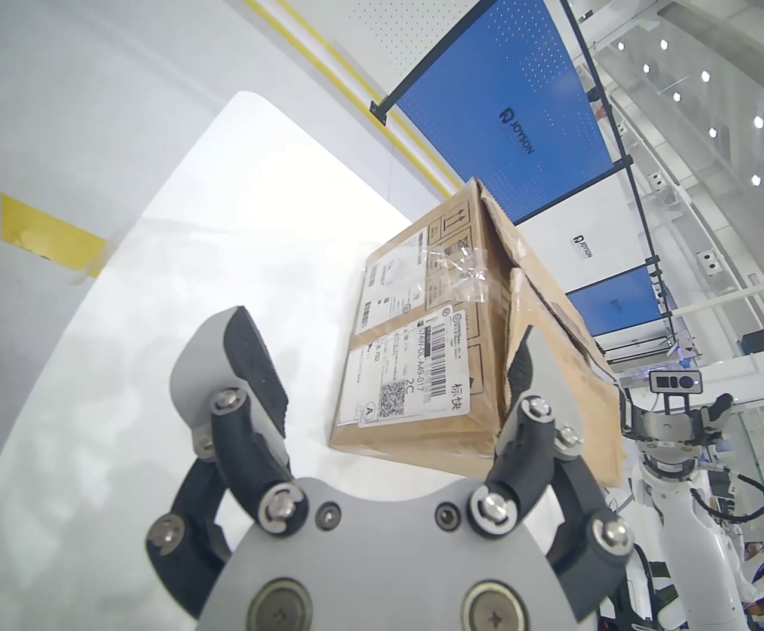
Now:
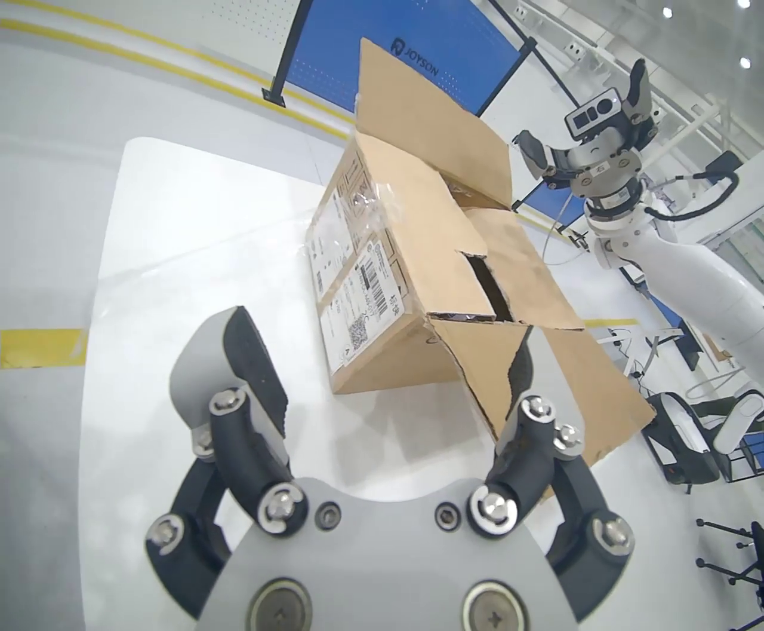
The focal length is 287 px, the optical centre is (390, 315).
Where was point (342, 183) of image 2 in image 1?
[436, 226]
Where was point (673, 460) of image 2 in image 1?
[612, 615]
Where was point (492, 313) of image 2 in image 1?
hidden
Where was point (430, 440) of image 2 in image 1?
hidden
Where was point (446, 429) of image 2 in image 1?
hidden
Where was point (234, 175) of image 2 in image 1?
[325, 169]
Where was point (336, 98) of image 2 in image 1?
[433, 137]
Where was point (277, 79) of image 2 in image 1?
[389, 99]
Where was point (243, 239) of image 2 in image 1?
[306, 235]
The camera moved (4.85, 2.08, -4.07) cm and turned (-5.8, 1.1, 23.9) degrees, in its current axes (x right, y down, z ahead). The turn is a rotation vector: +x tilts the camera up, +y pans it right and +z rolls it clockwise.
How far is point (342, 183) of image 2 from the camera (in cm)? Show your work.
In image 1: (436, 226)
Lens distortion: small
Corrected for the turn = (436, 226) rotated by (5.8, -1.1, -23.9) degrees = (385, 183)
Disparity in x = 385 - 342 = 43 px
Pixels from centre = 385 - 390 = -5 px
Depth = (focal length × move right - pixels from centre × move ahead) / disparity = (287 × 4.85 - (-5) × (-4.07)) / 43 = (1391.95 - 20.35) / 43 = 1371.6 / 43 = 31.9 cm
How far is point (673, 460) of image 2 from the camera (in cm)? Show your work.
In image 1: (612, 615)
Lens distortion: too large to triangulate
Depth ≈ 202.1 cm
